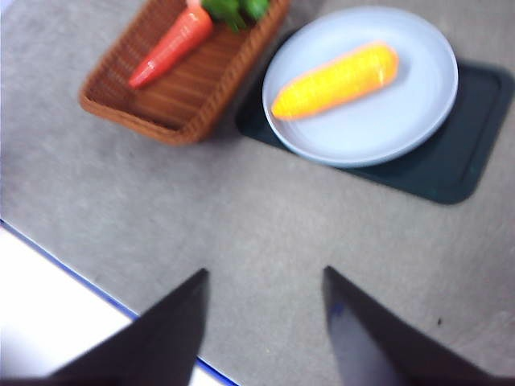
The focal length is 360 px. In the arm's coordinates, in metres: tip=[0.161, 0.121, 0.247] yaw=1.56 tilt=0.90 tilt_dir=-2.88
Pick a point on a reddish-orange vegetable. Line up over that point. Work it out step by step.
Reddish-orange vegetable: at (170, 47)
Where the gripper would land: (345, 343)
Offset right in the image: about -0.178 m
Offset up in the image: about 0.345 m
Image right, in the arm's axes = (cos(yaw), sin(yaw)) = (cos(1.56), sin(1.56)) = (0.011, 1.000)
Image up, in the arm's axes = (-sin(yaw), cos(yaw)) = (-1.000, 0.011)
Move = offset right * image right + offset up * image up = -0.178 * (0.011, 1.000) + 0.345 * (-1.000, 0.011) = (-0.347, -0.174) m
Target = tip + move = (0.161, 0.121) + (-0.347, -0.174) = (-0.186, -0.053) m
Distance to move = sqrt((-0.347)^2 + (-0.174)^2) = 0.388 m
Lined up to begin with (within 0.02 m)? 0.388 >= 0.02, so no
